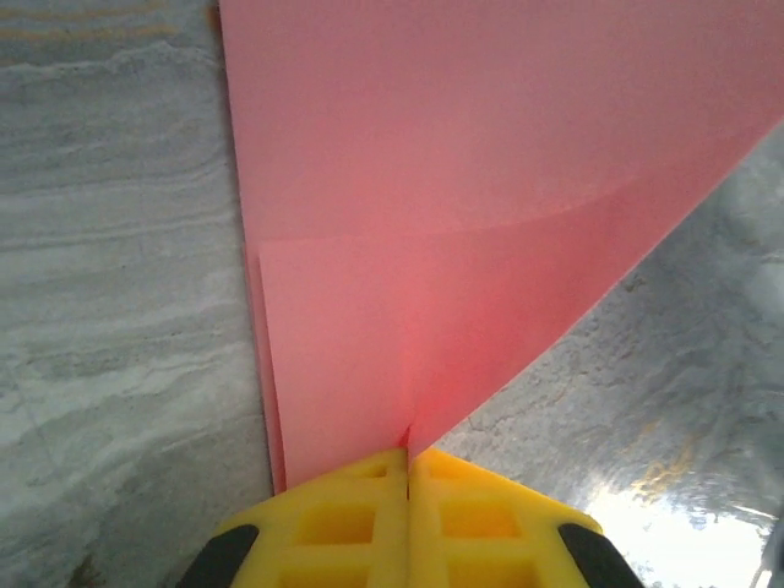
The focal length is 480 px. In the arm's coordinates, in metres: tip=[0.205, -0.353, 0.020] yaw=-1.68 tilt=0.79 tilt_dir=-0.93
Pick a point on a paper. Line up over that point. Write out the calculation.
Paper: pixel (458, 165)
Spot straight below the gripper: (389, 469)
Error right in the picture ≈ 0.017 m
Error up in the picture ≈ 0.065 m
Picture right, in the arm's axes = (cos(yaw), sin(yaw)) = (cos(-1.68), sin(-1.68)) = (-0.109, -0.994)
Picture up, in the arm's axes = (-sin(yaw), cos(yaw)) = (0.994, -0.109)
Move = error right * picture right + error up * picture up = 0.017 * (-0.109, -0.994) + 0.065 * (0.994, -0.109) = (0.063, -0.024) m
New position = tip + move = (0.205, -0.353) + (0.063, -0.024) = (0.268, -0.377) m
Distance to move = sqrt(0.063^2 + (-0.024)^2) = 0.067 m
Lined up to begin with (within 0.02 m)? 0.067 >= 0.02, so no
